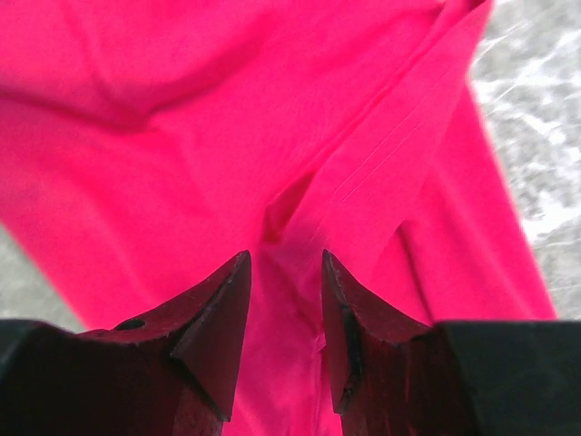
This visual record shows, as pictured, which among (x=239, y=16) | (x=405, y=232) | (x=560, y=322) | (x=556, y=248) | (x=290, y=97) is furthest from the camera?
(x=556, y=248)

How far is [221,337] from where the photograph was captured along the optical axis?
0.097 metres

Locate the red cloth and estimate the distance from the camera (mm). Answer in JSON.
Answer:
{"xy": [290, 236], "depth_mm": 164}

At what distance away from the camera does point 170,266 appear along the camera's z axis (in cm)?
17.7

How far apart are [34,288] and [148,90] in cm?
12.0

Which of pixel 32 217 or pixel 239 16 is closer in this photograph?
pixel 239 16

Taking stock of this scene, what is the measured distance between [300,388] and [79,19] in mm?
192

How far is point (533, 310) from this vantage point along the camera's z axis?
20.1 centimetres

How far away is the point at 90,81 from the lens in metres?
0.131

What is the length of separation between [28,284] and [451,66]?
0.743 feet

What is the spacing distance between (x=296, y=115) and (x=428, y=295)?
0.118 metres

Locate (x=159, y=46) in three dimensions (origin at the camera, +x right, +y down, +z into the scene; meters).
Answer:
(-0.053, -0.064, 0.134)

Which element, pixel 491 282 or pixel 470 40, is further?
pixel 491 282

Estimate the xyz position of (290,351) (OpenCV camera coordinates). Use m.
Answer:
(-0.004, 0.070, 0.186)

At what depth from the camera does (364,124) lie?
15.8 centimetres

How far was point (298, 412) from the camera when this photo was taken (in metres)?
0.193

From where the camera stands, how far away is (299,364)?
0.188 meters

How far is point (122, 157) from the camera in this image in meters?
0.162
